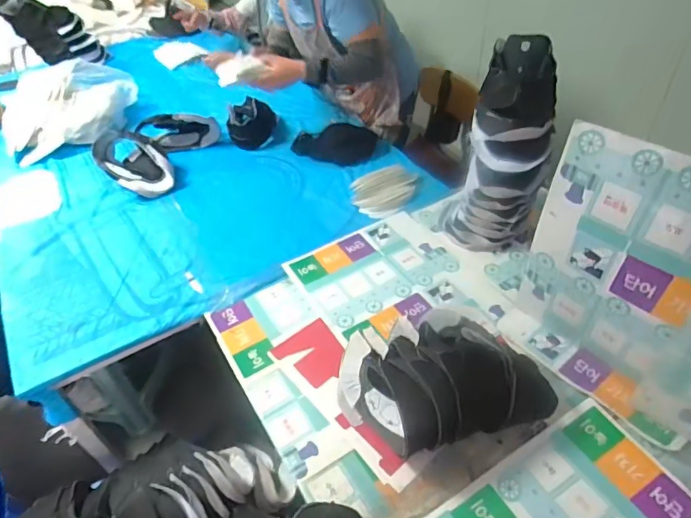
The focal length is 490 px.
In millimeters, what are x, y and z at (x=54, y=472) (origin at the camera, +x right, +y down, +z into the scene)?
(-973, 713, 1643)

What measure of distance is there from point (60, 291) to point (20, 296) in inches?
3.92

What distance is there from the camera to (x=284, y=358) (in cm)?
106.8

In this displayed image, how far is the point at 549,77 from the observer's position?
41.00 inches

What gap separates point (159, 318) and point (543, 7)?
216.5 cm

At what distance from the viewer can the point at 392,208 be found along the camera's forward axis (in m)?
1.42

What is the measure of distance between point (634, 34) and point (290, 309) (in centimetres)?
184.3

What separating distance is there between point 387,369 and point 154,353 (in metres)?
1.25

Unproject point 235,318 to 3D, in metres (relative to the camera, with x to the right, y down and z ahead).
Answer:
(-0.263, 0.141, 1.169)

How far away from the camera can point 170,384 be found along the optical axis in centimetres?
180.8

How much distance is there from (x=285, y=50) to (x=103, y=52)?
4.125 feet

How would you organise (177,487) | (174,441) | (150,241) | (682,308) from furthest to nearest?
(150,241) > (174,441) > (177,487) > (682,308)

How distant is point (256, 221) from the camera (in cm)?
142.5

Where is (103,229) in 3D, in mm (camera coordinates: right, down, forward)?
(-721, -87, 1463)

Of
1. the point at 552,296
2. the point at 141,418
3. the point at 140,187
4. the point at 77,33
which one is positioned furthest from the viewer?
the point at 77,33

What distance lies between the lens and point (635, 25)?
1.97m

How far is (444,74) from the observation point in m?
1.98

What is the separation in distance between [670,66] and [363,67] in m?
1.15

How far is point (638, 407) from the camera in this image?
91.3 cm

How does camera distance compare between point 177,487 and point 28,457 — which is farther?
point 28,457

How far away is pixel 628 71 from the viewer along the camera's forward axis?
2.00m

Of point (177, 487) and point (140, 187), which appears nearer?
point (177, 487)

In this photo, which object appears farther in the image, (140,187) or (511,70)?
(140,187)
